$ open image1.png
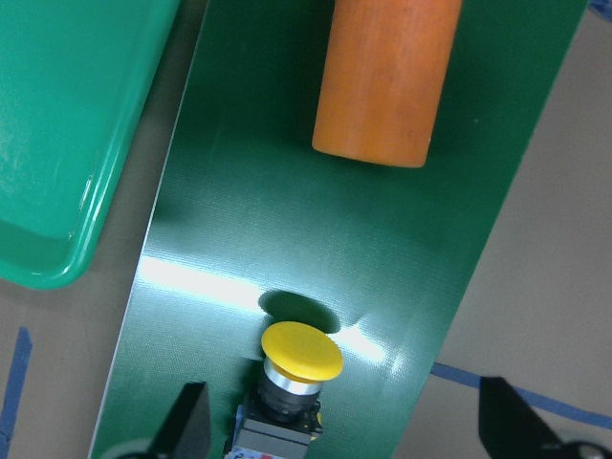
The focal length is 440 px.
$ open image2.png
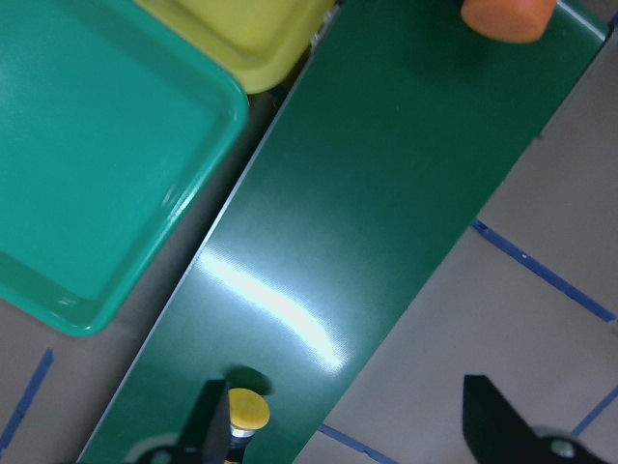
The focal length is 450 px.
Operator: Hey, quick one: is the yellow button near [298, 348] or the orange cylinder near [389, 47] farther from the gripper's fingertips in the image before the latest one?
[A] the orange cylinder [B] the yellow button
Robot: [A]
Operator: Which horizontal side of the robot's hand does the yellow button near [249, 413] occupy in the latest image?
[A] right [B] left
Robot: [B]
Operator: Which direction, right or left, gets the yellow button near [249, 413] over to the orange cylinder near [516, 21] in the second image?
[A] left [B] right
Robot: [B]
